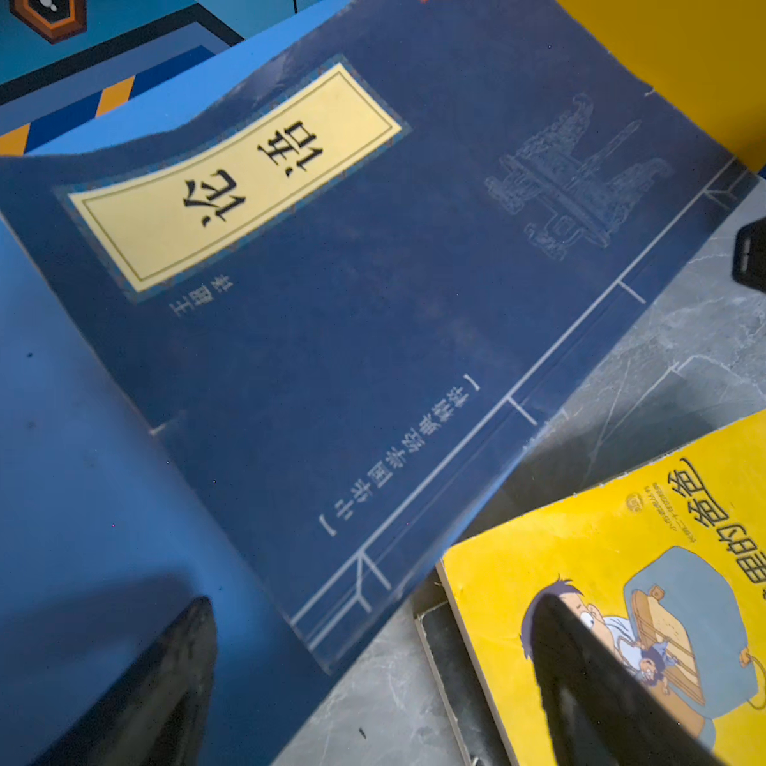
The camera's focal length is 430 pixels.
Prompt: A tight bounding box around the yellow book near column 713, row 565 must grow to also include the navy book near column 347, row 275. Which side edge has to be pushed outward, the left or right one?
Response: left

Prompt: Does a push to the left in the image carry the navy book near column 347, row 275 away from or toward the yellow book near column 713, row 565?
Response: away from

